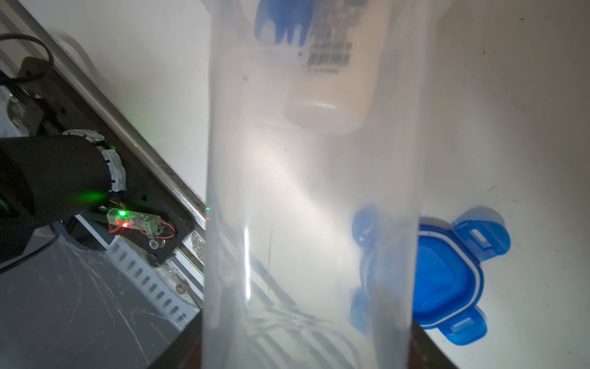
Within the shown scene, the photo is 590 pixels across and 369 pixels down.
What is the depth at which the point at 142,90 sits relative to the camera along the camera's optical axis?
0.178 m

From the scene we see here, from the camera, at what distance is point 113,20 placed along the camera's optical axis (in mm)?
168

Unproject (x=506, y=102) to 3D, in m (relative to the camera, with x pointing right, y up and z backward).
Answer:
(0.133, 0.047, -0.132)

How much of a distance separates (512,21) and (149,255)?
1.079 feet

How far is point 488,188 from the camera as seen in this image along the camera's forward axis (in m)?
0.146

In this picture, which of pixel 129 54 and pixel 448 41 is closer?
pixel 448 41

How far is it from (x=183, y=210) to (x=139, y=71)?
117 millimetres

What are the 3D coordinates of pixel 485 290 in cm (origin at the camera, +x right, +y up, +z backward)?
(14.8, -8.1, -16.4)

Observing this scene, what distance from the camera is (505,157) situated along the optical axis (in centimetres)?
13.9

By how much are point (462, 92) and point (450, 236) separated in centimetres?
9.6

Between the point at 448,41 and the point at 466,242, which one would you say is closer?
the point at 448,41

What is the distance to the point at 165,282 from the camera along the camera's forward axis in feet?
0.713

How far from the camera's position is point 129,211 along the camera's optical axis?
188mm

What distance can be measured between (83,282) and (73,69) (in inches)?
8.63

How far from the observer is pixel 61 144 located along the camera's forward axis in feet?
0.536

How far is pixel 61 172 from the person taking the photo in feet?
0.515

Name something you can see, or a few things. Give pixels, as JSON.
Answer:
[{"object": "clear jar", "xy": [312, 191]}, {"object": "white bottle", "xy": [328, 80]}]
